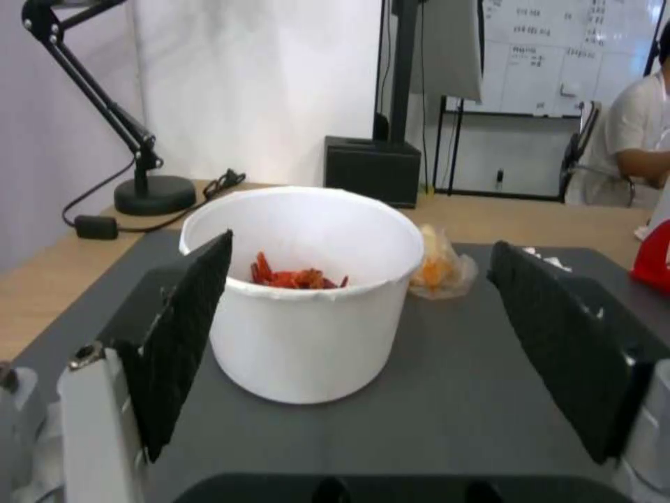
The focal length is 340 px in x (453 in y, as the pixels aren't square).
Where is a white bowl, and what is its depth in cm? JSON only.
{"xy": [296, 346], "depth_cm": 25.6}
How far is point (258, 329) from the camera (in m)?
0.254
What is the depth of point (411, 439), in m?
0.269
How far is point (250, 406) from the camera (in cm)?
28.3
